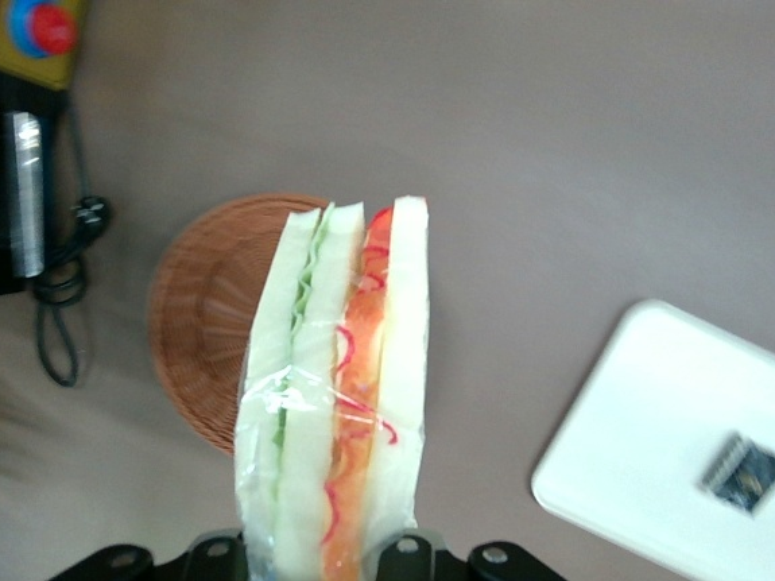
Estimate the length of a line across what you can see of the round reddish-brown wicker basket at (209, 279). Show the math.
Real size: about 24.5 cm
Edges: (177, 407), (257, 195)
Size in the image = sqrt((257 - 177)^2 + (407 - 195)^2) = 227 px
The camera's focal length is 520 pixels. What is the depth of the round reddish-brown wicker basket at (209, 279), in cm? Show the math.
Distance = focal length * real size / size in the image = 520 * 24.5 / 227 = 56.1 cm
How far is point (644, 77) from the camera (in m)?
0.514
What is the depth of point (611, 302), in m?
0.562
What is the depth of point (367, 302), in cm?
13.5
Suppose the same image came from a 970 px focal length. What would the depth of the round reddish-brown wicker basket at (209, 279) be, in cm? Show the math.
Distance = focal length * real size / size in the image = 970 * 24.5 / 227 = 104.7 cm
